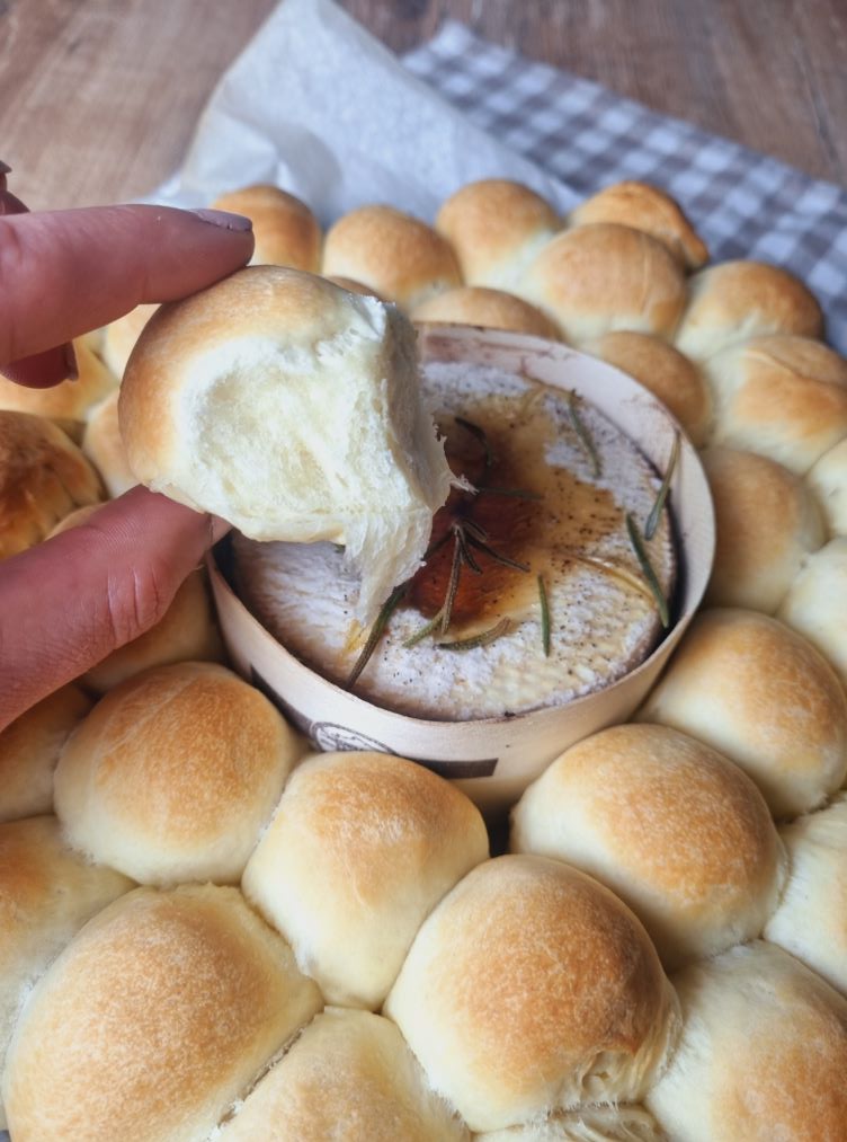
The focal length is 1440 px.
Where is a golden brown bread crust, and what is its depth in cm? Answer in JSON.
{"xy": [533, 993], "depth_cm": 23.8}
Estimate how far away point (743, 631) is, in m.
0.302
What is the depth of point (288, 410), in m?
0.244
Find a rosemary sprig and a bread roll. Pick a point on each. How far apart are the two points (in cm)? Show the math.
Rosemary sprig: pixel (648, 568), depth ≈ 29.7 cm
Bread roll: pixel (290, 421), depth ≈ 24.5 cm
Gap across the image ≈ 7.4 cm
Depth gap = 29.7 − 24.5 = 5.2 cm
Straight-line distance = √(gap across the image² + depth gap²) = √(7.4² + 5.2²) = 9.0 cm
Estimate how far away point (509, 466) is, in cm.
31.6
